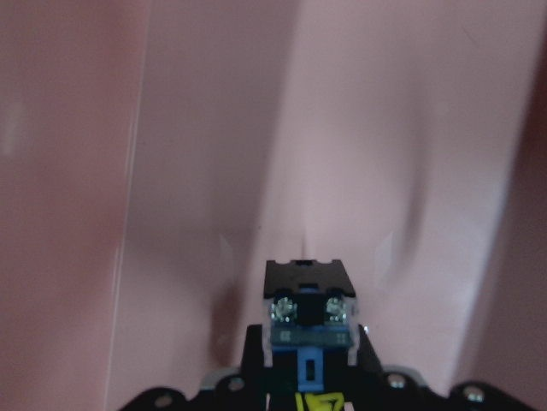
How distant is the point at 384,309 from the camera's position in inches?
6.89

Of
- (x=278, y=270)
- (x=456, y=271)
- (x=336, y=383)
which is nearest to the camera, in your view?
(x=336, y=383)

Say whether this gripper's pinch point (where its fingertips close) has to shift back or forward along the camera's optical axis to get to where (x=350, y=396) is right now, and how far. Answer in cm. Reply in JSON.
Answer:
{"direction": "back", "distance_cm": 3.4}

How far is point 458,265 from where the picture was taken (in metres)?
0.171

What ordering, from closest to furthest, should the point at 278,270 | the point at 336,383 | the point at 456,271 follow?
the point at 336,383
the point at 278,270
the point at 456,271

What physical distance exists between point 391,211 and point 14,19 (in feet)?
0.469

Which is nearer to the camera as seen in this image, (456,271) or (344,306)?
(344,306)

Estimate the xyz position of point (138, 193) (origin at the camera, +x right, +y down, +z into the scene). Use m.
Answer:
(-0.058, -0.005, 0.169)

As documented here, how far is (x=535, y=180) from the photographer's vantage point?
0.164 m

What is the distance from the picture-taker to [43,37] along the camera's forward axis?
0.363ft

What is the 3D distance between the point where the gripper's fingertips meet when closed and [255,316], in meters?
0.028

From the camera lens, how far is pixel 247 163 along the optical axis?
0.546ft

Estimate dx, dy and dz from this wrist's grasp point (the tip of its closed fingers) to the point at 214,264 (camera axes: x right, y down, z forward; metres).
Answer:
(-0.038, -0.033, 0.013)

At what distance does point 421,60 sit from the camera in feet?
0.519

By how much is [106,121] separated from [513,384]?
0.206 metres

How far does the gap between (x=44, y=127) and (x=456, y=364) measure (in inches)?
7.38

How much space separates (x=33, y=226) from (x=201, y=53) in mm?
89

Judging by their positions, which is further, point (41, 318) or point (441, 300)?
point (441, 300)

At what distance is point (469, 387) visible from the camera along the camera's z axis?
106 millimetres

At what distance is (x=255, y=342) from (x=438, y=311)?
85 millimetres

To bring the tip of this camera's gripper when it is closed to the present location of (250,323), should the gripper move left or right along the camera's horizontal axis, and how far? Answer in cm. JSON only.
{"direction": "left", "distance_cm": 2.3}

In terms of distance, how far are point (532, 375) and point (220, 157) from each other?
0.169 m

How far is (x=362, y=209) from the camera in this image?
0.553ft

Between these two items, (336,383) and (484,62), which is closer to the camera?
(336,383)

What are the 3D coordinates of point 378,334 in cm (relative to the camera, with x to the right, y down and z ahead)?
(4.6, 5.7, 17.7)

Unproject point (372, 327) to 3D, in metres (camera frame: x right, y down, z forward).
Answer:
(0.043, 0.054, 0.177)

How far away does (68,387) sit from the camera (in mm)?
158
